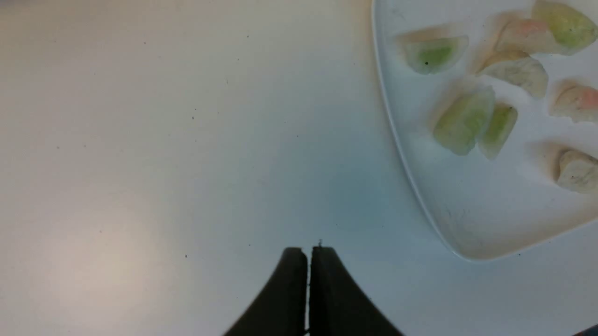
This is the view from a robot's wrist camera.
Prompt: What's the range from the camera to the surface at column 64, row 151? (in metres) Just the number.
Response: 0.268

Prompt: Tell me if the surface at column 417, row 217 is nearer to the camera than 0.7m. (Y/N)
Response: Y

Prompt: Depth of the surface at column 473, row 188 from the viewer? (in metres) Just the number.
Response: 0.330

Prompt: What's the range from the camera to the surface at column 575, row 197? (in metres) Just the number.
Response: 0.353

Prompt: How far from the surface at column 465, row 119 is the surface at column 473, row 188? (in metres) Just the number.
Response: 0.058

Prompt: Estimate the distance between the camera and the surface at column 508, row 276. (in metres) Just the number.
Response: 0.338

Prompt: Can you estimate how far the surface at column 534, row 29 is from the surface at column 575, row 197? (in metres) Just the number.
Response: 0.142

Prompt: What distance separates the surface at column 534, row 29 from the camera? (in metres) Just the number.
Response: 0.326

